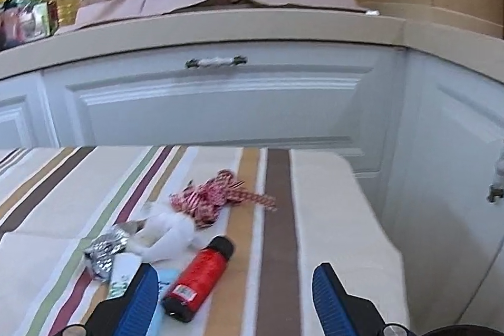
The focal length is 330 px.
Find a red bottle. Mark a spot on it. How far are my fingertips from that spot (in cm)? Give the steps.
Where the fingertips would meet: pixel (238, 278), depth: about 12.9 cm
Red bottle: pixel (199, 277), depth: about 20.9 cm
Ahead = object depth - fingertip depth = 20.9 - 12.9 = 8.0 cm
Right of the fingertips: about -2.6 cm
Down from the fingertips: about 2.2 cm
Distance = sqrt(ahead^2 + right^2 + down^2) = sqrt(8.0^2 + (-2.6)^2 + 2.2^2) = 8.7 cm
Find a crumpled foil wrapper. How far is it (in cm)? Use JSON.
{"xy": [107, 252], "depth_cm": 23.1}
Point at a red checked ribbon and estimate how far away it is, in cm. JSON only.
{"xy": [210, 196], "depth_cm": 28.6}
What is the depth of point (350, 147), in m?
0.728
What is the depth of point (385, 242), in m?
0.258
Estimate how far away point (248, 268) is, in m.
0.240
